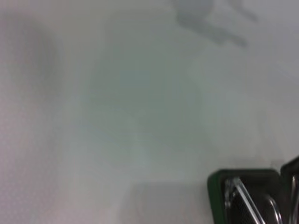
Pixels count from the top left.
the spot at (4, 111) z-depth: 215 mm.
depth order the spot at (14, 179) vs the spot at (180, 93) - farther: The spot at (180, 93).
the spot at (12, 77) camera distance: 229 mm.
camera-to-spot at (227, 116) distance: 278 mm.
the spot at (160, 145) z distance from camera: 241 mm.
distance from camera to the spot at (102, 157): 221 mm.
